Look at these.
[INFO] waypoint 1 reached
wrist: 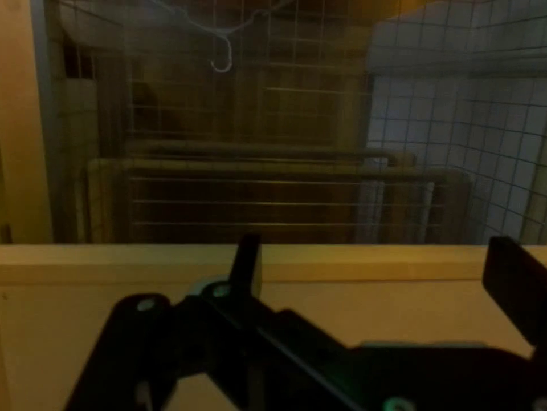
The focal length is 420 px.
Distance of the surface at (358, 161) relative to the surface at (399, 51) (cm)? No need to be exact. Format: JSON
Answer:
{"value_cm": 17}
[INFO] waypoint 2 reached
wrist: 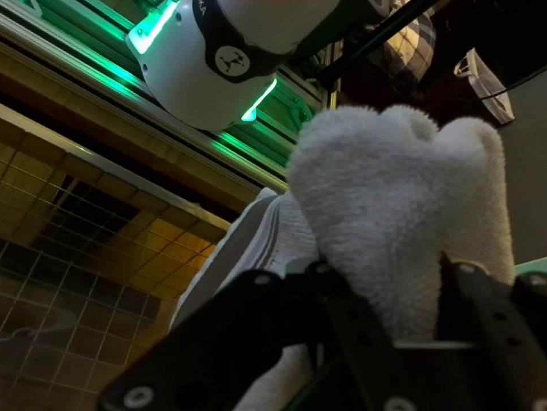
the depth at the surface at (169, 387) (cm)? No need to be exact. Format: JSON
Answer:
{"value_cm": 8}
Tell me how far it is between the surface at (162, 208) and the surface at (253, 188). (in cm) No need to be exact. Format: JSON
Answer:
{"value_cm": 17}
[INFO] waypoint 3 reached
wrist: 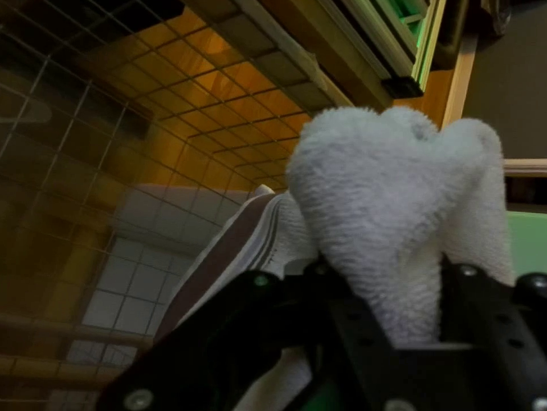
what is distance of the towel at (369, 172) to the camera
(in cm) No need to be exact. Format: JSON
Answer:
{"value_cm": 12}
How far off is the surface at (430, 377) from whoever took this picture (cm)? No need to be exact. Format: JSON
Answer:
{"value_cm": 9}
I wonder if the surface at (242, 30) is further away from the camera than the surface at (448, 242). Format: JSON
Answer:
{"value": true}
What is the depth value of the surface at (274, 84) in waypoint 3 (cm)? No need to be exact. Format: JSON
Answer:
{"value_cm": 30}
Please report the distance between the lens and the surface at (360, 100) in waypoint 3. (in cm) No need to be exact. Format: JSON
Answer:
{"value_cm": 47}
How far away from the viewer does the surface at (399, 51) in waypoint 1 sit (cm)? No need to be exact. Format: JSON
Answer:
{"value_cm": 60}
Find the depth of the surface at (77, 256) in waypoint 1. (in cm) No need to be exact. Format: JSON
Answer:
{"value_cm": 30}
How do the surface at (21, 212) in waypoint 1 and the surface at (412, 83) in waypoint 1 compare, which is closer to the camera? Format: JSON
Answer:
{"value": "surface at (21, 212) in waypoint 1"}
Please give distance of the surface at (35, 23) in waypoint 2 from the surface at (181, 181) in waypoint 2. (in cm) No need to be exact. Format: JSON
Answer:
{"value_cm": 23}
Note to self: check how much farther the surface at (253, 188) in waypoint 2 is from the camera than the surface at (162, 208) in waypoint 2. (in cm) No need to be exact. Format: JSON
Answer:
{"value_cm": 15}
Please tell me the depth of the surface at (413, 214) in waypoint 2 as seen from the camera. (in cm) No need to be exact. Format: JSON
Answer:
{"value_cm": 11}
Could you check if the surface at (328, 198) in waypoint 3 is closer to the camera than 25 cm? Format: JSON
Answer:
{"value": true}
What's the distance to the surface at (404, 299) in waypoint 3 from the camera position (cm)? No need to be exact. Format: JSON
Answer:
{"value_cm": 11}
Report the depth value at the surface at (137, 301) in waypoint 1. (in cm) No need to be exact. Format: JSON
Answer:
{"value_cm": 11}
